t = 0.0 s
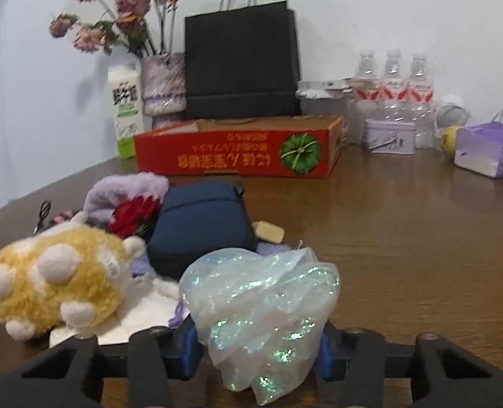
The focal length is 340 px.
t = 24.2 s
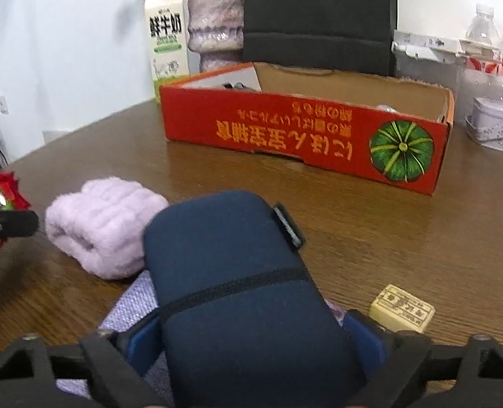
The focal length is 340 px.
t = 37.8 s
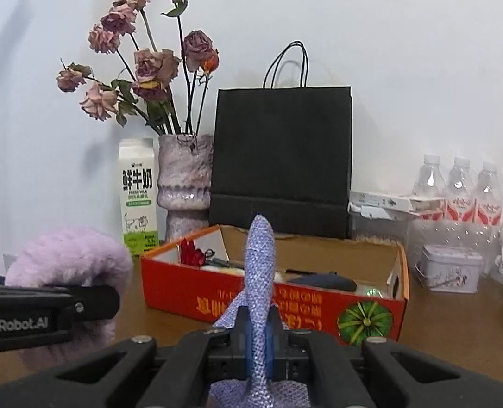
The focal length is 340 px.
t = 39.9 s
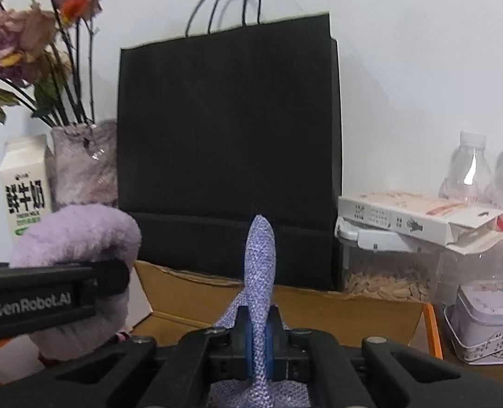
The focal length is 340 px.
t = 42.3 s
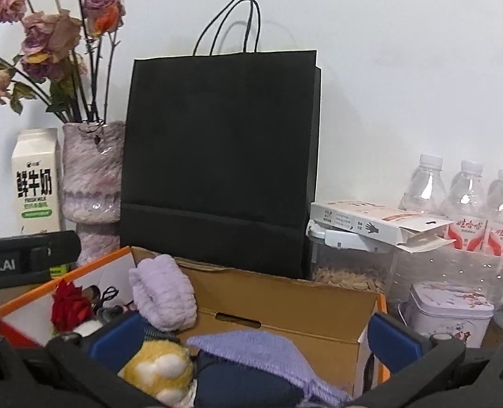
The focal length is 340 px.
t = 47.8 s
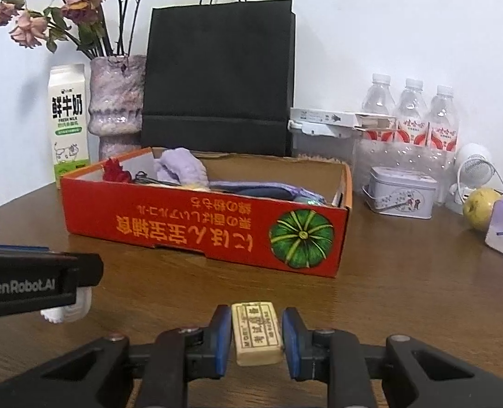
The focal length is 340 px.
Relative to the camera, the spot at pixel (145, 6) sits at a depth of 612mm.
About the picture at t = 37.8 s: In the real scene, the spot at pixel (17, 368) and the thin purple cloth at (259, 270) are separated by 308mm, point to point.
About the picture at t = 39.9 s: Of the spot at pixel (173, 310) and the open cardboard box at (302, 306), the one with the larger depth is the spot at pixel (173, 310).
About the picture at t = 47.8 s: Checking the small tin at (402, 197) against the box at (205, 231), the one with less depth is the box.
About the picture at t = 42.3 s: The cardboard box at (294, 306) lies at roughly 377mm from the camera.
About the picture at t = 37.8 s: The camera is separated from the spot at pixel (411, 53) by 583mm.
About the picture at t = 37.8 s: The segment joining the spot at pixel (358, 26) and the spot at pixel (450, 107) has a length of 243mm.
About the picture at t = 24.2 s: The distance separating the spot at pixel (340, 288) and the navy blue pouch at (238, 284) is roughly 89mm.
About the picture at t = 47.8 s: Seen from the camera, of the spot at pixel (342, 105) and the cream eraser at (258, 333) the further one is the spot at pixel (342, 105).
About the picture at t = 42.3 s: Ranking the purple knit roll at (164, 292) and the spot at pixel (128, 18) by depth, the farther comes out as the spot at pixel (128, 18).
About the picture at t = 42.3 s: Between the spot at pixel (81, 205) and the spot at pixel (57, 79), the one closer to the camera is the spot at pixel (57, 79).
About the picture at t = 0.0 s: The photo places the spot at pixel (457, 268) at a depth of 225mm.
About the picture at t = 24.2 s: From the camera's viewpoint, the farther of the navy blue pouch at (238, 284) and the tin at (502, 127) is the tin.
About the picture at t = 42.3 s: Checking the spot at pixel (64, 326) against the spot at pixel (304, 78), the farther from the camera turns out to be the spot at pixel (304, 78).
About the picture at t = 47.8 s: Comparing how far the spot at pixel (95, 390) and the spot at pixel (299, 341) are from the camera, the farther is the spot at pixel (299, 341).
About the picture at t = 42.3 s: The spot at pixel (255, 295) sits 389mm from the camera.
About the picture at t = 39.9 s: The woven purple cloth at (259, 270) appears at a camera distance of 137mm.
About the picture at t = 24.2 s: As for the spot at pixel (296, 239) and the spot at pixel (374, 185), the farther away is the spot at pixel (374, 185).
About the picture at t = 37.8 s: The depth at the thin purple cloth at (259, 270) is 138mm.
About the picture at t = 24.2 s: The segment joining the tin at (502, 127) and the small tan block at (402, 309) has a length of 402mm.
